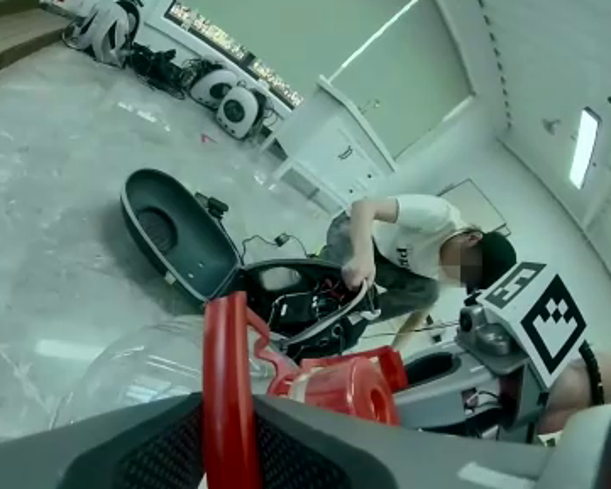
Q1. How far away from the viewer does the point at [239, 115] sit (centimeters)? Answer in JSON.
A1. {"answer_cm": 183.2}

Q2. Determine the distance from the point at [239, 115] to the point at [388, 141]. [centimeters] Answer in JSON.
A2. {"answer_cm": 276.6}

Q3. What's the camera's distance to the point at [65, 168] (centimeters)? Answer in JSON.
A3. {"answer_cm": 56.2}

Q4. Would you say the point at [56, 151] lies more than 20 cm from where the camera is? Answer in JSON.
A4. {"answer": true}

